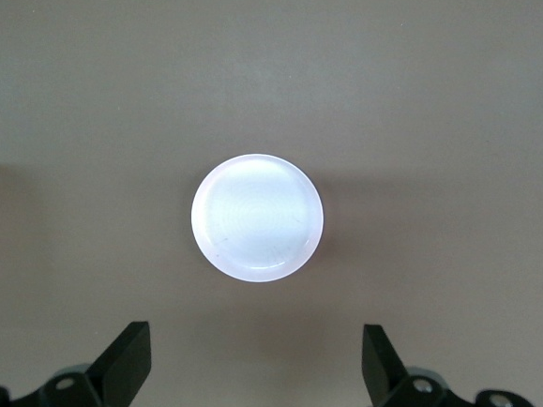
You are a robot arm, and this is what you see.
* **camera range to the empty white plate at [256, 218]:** 0.529 meters.
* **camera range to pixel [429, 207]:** 0.518 meters.
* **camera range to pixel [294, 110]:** 0.500 meters.
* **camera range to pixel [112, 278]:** 0.564 meters.
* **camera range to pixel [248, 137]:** 0.511 meters.
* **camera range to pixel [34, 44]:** 0.500 meters.
